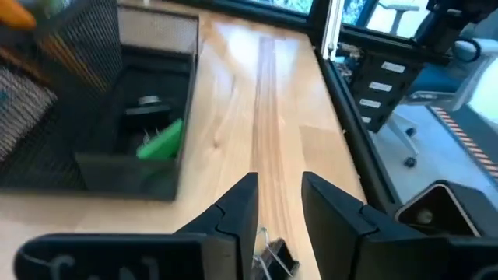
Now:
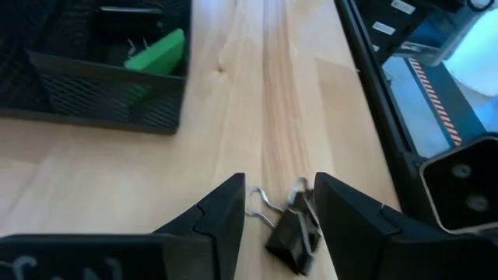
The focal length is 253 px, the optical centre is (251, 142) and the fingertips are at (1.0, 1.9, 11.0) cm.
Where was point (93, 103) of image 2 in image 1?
[115, 181]
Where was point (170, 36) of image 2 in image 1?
[173, 125]
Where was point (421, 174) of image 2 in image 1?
[396, 219]
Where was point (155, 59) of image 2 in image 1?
[161, 145]
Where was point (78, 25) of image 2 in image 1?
[110, 125]
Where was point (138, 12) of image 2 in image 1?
[154, 112]
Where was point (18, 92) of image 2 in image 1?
[61, 178]
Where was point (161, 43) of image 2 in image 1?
[167, 132]
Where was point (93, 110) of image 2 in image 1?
[115, 186]
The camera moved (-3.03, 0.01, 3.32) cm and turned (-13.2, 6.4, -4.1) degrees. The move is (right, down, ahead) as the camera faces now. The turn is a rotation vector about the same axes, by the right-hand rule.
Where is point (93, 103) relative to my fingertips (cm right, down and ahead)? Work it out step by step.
In image 1: (115, 181)
Lens distortion: small
Corrected for the turn = (115, 181) rotated by (13.2, -6.4, 4.1) degrees = (76, 111)
Disparity in x = 76 − 93 = -17 px
Pixels from centre = 76 − 251 = -175 px
Depth = (focal length × move right − pixels from centre × move ahead) ÷ disparity = (253 × (-3.03) − (-175) × 3.32) ÷ (-17) = (-766.59 − (-581)) ÷ (-17) = -185.59 ÷ (-17) = 10.9 cm
Right of the camera = (x − centre x) × depth ÷ focal length = (93 − 251) × 10.9 ÷ 253 = -6.8 cm
Down from the camera = (y − centre y) × depth ÷ focal length = (103 − 142) × 10.9 ÷ 253 = -1.7 cm
Offset = (right, down, depth) − fingertips = (-6.8, -1.7, 10.9) − (1.0, 1.9, 11.0) = (-7.8, -3.6, -0.1) cm
If I closed now, would that point be between the fingertips? no
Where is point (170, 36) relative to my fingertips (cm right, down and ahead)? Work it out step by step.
In image 1: (173, 125)
Lens distortion: small
Corrected for the turn = (173, 125) rotated by (13.2, -6.4, 4.1) degrees = (140, 55)
Disparity in x = 140 − 170 = -30 px
Pixels from centre = 140 − 251 = -111 px
Depth = (focal length × move right − pixels from centre × move ahead) ÷ disparity = (253 × (-3.03) − (-111) × 3.32) ÷ (-30) = (-766.59 − (-368.52)) ÷ (-30) = -398.07 ÷ (-30) = 13.3 cm
Right of the camera = (x − centre x) × depth ÷ focal length = (170 − 251) × 13.3 ÷ 253 = -4.3 cm
Down from the camera = (y − centre y) × depth ÷ focal length = (36 − 142) × 13.3 ÷ 253 = -5.6 cm
Offset = (right, down, depth) − fingertips = (-4.3, -5.6, 13.3) − (1.0, 1.9, 11.0) = (-5.3, -7.5, 2.3) cm
If I closed now, would that point be between the fingertips? no
